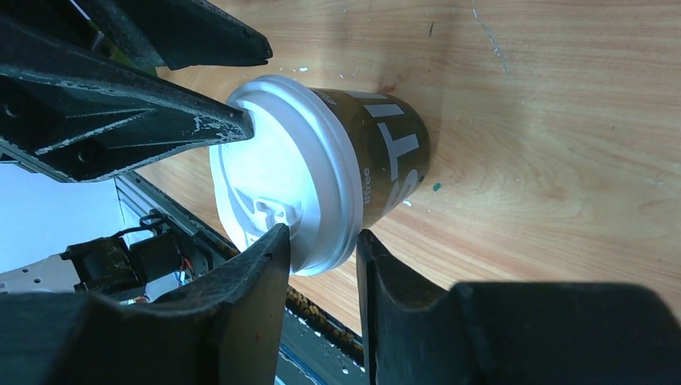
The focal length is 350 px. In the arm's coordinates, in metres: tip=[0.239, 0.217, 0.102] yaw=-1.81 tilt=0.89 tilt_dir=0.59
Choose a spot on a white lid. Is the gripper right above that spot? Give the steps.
White lid: at (287, 180)
Spot straight below the gripper: (423, 186)
Gap right in the image ≈ -0.003 m
Gap up in the image ≈ 0.026 m
Image right, in the arm's axes = (cos(yaw), sin(yaw)) = (cos(-1.81), sin(-1.81)) = (-0.237, -0.972)
Image up, in the arm's axes = (-sin(yaw), cos(yaw)) = (0.972, -0.237)
Move = gap right × image right + gap up × image up = -0.003 × (-0.237, -0.972) + 0.026 × (0.972, -0.237) = (0.026, -0.003) m
Goal = tip + move = (0.239, 0.217) + (0.026, -0.003) = (0.265, 0.214) m
Distance to move = √(0.026² + (-0.003)²) = 0.026 m
Lined up (within 0.02 m)? 0.026 ≥ 0.02, so no
